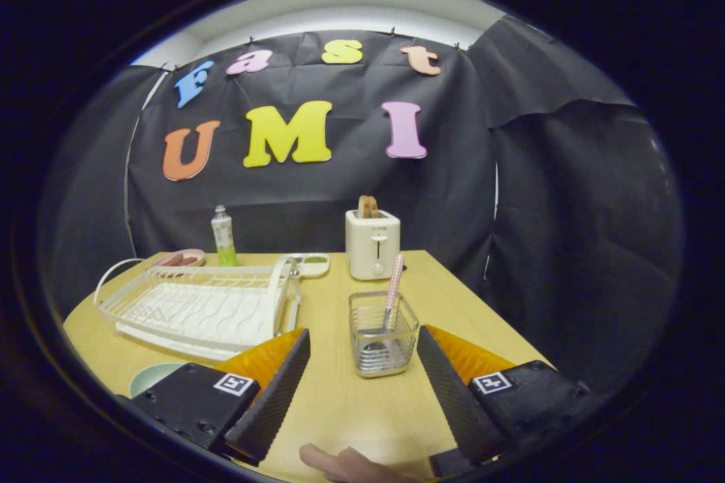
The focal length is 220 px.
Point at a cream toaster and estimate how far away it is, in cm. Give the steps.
Pixel: (371, 243)
Edges: (345, 244), (399, 244)
Apparent span = 399 - 345 = 54 px
Actual span ≈ 13.1 cm
Depth = focal length · actual span / apparent span = 220 · 13.1 / 54 = 53.4 cm
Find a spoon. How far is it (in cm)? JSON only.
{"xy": [391, 293], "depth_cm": 28.1}
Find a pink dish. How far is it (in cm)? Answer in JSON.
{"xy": [180, 258], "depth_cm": 57.6}
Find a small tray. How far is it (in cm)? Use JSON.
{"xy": [310, 263], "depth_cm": 62.0}
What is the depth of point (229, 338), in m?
0.27
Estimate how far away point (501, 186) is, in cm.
76.8
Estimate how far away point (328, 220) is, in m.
0.79
